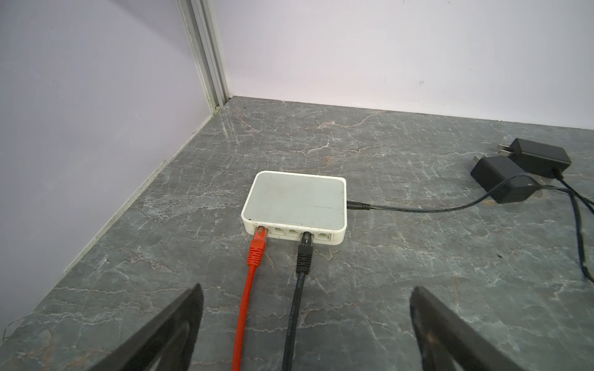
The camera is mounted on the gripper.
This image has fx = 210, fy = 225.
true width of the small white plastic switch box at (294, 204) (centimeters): 7.1
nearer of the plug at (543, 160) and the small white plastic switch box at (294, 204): small white plastic switch box
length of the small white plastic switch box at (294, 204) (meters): 0.103
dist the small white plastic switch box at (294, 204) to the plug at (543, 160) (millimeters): 312
